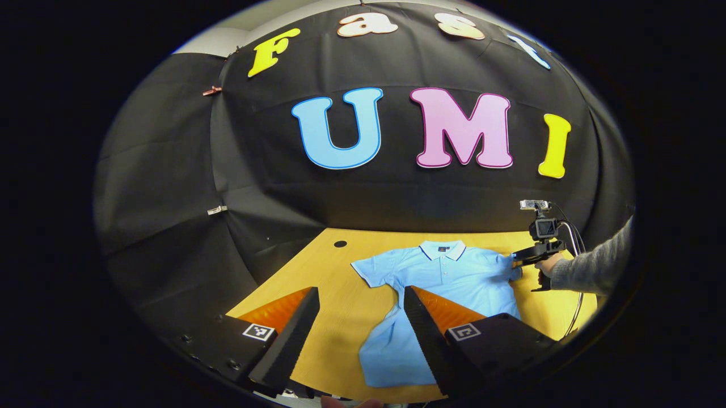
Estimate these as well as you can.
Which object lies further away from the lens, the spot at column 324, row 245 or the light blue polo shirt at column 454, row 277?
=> The spot at column 324, row 245
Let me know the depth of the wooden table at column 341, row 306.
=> 405 mm
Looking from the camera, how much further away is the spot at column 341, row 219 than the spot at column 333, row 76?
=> 341 mm
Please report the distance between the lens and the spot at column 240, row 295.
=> 655 mm
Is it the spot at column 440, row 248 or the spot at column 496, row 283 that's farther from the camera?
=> The spot at column 440, row 248
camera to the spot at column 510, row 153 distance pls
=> 455 mm
